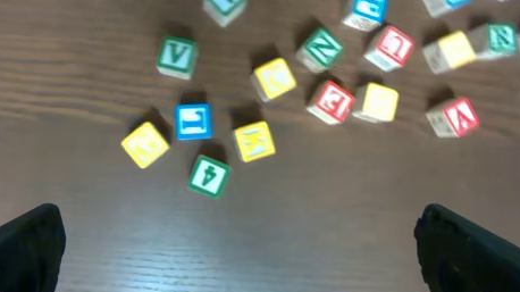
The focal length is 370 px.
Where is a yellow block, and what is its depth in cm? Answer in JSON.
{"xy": [144, 144], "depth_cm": 32.1}
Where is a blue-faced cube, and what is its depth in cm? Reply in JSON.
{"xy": [366, 6], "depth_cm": 36.2}
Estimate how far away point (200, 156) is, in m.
0.33
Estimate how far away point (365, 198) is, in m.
0.37
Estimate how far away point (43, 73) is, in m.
0.35
